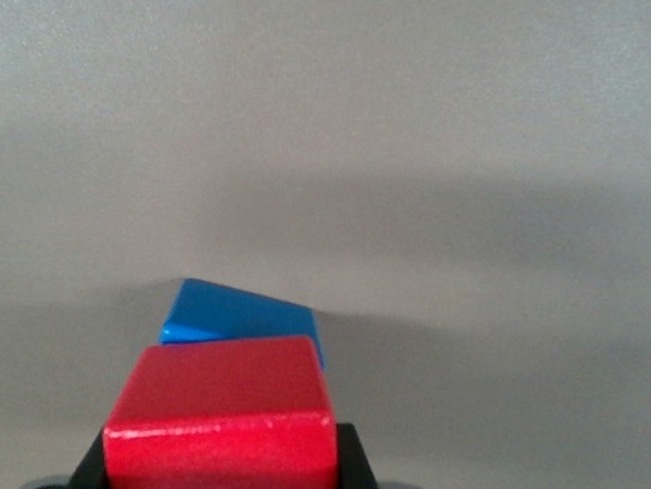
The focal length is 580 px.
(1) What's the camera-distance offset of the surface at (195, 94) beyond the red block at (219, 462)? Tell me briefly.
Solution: The surface at (195, 94) is 7.3 centimeters farther back.
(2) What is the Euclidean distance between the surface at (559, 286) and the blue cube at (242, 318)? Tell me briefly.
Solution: roughly 12.0 centimeters
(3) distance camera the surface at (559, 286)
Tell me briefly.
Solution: Roughly 22.4 centimeters from the viewpoint.
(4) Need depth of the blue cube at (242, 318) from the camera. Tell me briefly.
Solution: The depth is 19.2 centimeters.
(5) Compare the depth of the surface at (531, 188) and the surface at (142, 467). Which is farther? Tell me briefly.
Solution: It would be the surface at (531, 188).
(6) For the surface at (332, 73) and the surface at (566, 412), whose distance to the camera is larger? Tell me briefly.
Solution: The surface at (566, 412) is further.
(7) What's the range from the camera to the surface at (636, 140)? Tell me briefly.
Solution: Roughly 21.4 centimeters from the viewpoint.
